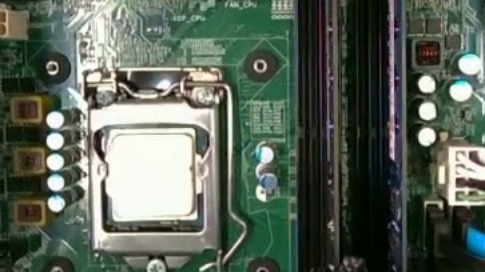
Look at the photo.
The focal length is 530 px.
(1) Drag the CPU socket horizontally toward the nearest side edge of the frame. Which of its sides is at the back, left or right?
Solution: right
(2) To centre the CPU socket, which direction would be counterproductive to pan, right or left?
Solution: right
